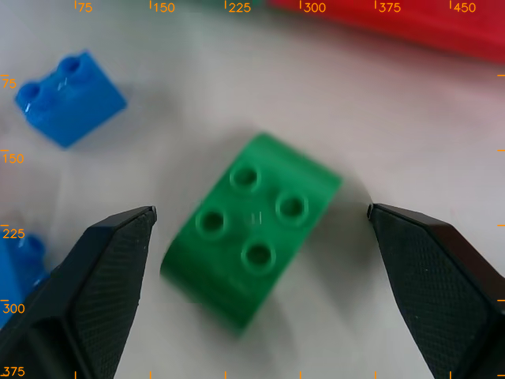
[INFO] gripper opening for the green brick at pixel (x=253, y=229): 3.2 cm
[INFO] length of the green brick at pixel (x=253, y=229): 5.9 cm
